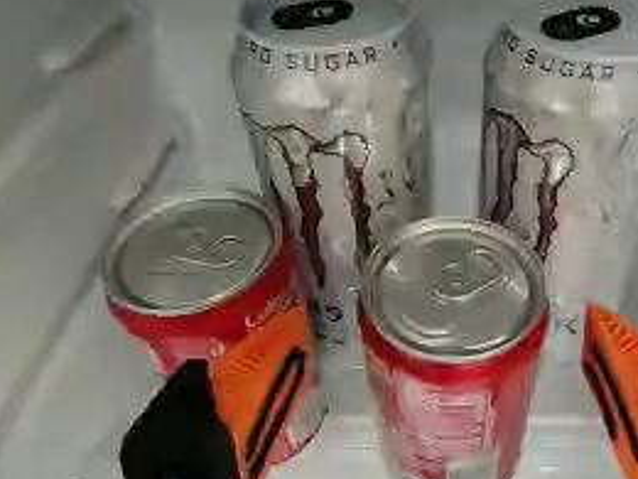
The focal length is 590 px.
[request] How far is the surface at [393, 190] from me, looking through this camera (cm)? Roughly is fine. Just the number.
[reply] 19
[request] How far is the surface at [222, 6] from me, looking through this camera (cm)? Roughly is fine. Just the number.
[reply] 35
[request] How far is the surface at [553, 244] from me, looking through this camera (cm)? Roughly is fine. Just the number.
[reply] 19
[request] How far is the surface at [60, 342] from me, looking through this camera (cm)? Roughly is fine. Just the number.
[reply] 31
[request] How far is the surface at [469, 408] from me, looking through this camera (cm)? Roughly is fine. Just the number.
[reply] 17
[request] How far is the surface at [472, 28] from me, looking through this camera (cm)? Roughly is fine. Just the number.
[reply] 33
